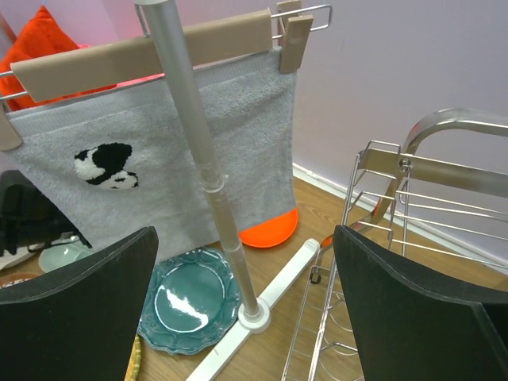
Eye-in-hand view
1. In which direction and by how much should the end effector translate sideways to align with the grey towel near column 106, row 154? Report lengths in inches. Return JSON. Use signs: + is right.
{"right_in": -4.6}
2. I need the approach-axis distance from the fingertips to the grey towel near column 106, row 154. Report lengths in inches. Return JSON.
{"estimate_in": 4.3}
